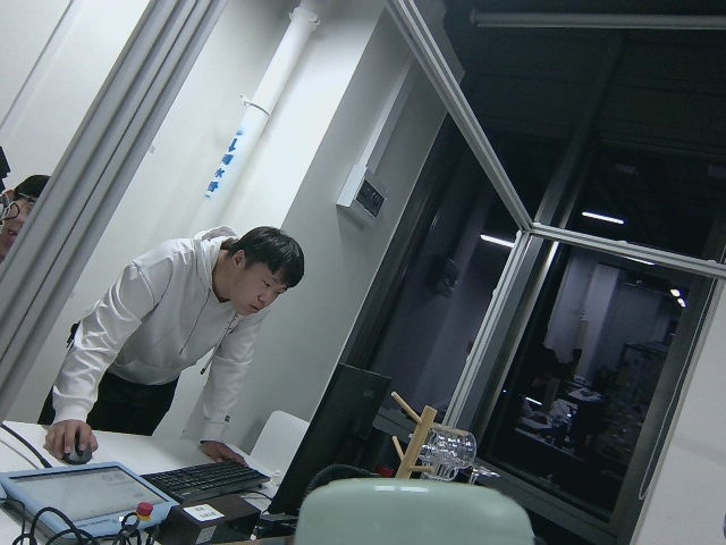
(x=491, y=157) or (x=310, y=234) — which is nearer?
(x=491, y=157)

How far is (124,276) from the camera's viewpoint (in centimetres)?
146.6

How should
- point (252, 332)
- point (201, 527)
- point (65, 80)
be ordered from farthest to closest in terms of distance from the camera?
1. point (65, 80)
2. point (252, 332)
3. point (201, 527)

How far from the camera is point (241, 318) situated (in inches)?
66.87

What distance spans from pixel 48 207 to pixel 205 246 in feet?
3.46

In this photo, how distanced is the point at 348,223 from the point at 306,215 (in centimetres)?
36.3

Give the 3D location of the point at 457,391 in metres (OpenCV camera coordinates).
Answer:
(0.263, 0.324, 1.465)

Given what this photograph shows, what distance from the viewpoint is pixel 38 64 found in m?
1.91

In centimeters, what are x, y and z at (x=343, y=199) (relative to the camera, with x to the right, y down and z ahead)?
(-10.2, -38.9, 271.2)

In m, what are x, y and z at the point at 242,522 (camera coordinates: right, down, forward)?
(-0.250, 0.513, 1.088)

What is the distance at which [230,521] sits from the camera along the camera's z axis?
41.65 inches

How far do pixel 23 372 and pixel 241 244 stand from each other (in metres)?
0.95

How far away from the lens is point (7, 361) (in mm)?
506

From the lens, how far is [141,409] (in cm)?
179.0

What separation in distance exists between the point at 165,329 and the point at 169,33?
3.866 feet

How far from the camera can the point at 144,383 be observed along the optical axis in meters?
1.75

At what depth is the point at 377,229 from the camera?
309.2cm

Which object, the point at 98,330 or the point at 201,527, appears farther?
the point at 98,330

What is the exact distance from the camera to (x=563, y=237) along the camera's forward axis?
1466 mm

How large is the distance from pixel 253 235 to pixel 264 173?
1177 mm

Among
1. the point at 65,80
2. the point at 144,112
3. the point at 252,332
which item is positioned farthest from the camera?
the point at 65,80

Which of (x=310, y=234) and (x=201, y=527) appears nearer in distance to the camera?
(x=201, y=527)

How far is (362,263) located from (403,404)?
207.1 cm
